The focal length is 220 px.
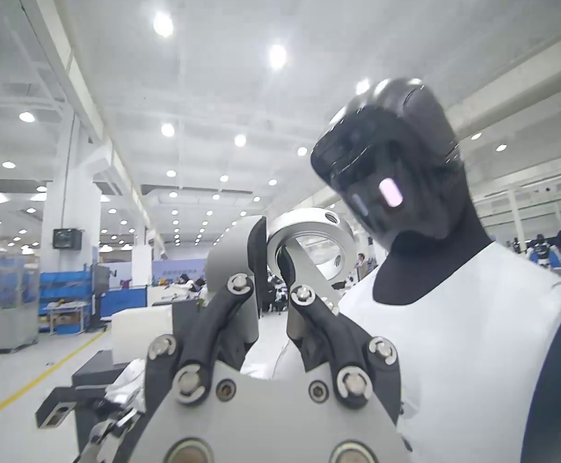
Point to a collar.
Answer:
(313, 240)

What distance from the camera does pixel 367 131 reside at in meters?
0.26

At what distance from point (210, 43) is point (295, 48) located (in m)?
1.30

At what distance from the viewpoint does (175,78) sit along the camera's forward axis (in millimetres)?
3666

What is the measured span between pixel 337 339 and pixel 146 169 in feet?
23.69

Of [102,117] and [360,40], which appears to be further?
[102,117]

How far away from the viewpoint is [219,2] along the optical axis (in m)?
2.71

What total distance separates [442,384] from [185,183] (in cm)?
753.8

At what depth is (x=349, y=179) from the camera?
0.31 meters

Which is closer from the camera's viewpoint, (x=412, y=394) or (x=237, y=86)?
(x=412, y=394)

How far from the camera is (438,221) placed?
0.28m

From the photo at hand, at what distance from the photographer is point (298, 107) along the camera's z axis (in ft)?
14.65

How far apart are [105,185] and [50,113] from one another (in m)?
2.21

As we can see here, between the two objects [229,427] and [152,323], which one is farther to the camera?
[152,323]

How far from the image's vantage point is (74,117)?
160.56 inches

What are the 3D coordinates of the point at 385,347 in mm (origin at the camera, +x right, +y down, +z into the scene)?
(36, 40, 73)

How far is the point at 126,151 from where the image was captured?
5215 mm

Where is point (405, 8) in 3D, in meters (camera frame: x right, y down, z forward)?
(1.745, -3.106, 2.871)
